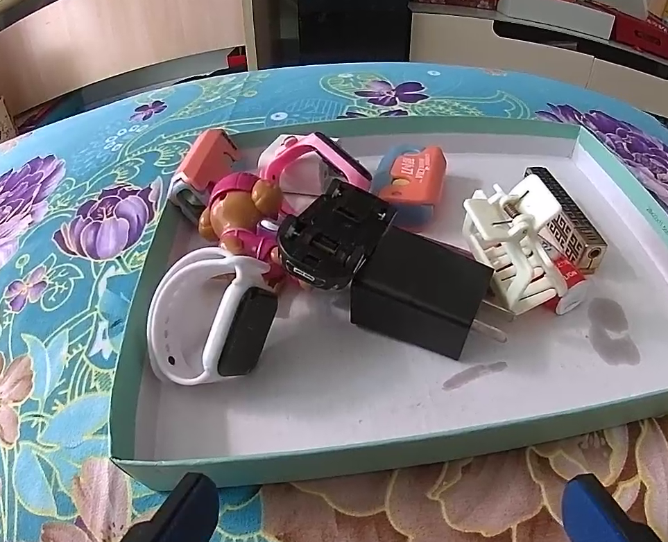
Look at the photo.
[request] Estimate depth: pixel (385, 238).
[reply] Somewhere near 18.5 centimetres.
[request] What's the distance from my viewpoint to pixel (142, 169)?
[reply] Pixel (142, 169) sits about 32.7 centimetres away.
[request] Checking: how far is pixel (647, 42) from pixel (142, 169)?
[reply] Estimated: 180.1 centimetres.
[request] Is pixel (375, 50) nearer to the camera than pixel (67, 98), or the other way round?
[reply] Pixel (375, 50) is closer to the camera.
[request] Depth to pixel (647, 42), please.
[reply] Around 116.3 centimetres.
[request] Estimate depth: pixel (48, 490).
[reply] Pixel (48, 490) sits about 14.1 centimetres away.
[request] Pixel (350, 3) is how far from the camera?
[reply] It's roughly 110.8 centimetres from the lens.
